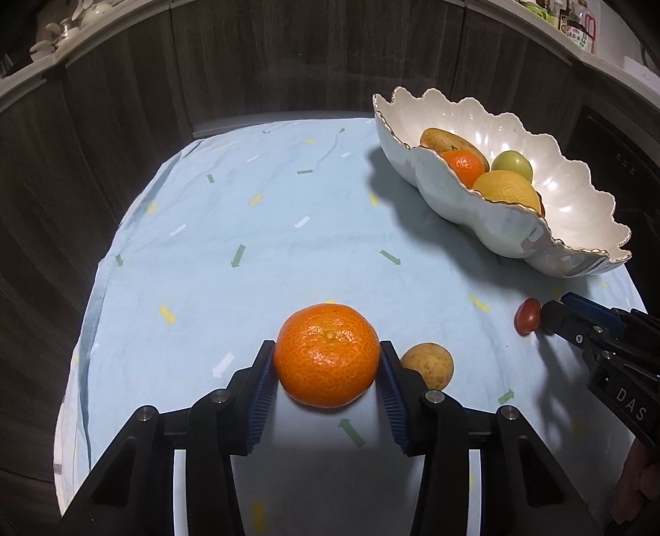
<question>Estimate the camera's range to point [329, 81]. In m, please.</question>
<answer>~0.438 metres</answer>
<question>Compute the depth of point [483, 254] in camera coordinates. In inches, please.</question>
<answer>~6.9 inches</answer>
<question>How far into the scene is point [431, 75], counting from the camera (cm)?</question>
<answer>~41.5 centimetres</answer>
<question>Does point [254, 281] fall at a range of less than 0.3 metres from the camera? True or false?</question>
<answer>true</answer>
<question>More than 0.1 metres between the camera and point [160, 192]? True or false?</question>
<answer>true</answer>
